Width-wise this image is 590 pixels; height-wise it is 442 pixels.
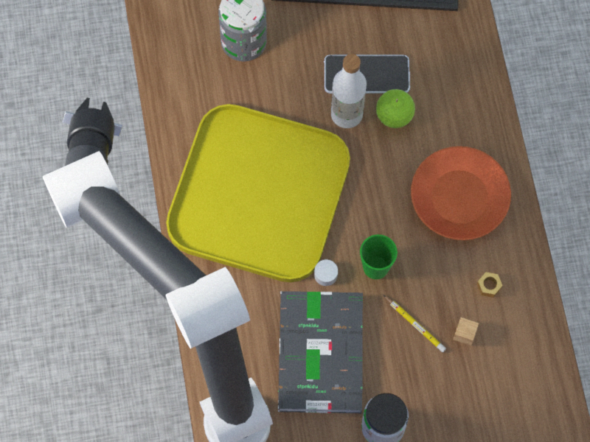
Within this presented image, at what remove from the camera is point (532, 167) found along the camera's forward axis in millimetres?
4036

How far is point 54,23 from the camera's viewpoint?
4.155 meters

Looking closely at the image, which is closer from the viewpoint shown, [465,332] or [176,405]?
[465,332]

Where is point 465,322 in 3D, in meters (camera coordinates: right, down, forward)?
(0.303, 0.180, 2.929)

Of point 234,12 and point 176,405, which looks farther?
point 176,405

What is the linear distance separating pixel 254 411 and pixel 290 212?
0.426m

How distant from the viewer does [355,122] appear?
3.075 metres

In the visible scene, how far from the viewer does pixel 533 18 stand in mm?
4169

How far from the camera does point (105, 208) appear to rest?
8.267 feet

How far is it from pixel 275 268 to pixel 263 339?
135 mm

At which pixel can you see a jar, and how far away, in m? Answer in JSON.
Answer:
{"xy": [384, 418], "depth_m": 2.794}

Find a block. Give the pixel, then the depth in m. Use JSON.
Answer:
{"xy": [466, 331], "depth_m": 2.923}

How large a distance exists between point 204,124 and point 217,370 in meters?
0.668

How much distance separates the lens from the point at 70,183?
8.346 ft

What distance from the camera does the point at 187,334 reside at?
7.854 feet

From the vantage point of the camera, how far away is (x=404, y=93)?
305.1cm

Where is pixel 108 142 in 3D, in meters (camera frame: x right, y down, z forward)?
(-0.302, -0.127, 2.667)

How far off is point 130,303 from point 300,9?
1.037 m
